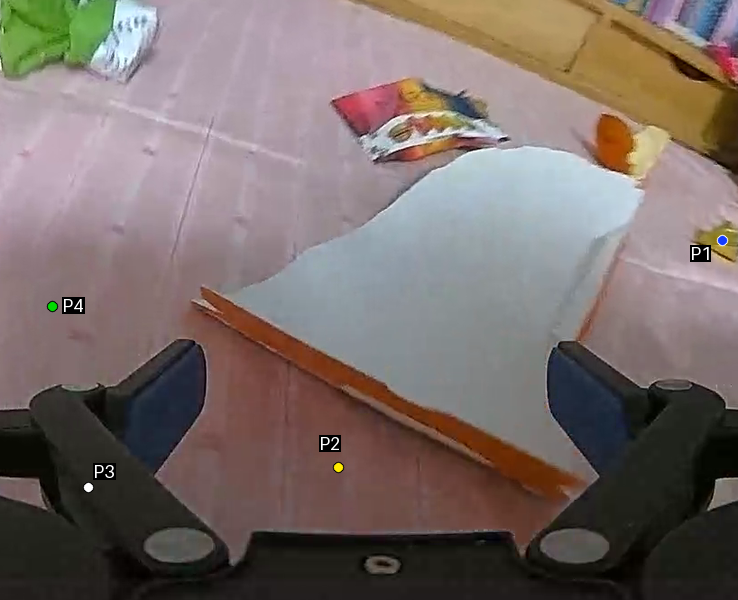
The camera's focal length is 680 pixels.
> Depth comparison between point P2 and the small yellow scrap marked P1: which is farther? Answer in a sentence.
Between point P2 and the small yellow scrap marked P1, the one lying at greater depth is the small yellow scrap marked P1.
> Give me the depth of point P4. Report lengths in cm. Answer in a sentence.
The estimated depth of point P4 from the camera is 19.1 centimetres.
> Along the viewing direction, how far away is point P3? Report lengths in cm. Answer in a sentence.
From where the picture was taken, point P3 is about 7.2 centimetres away.
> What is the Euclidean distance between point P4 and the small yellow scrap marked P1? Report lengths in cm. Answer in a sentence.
From point P4 to the small yellow scrap marked P1 it is 43.5 centimetres.
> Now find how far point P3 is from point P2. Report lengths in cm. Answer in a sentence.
Point P3 lies at a distance from point P2 of about 13.1 centimetres.
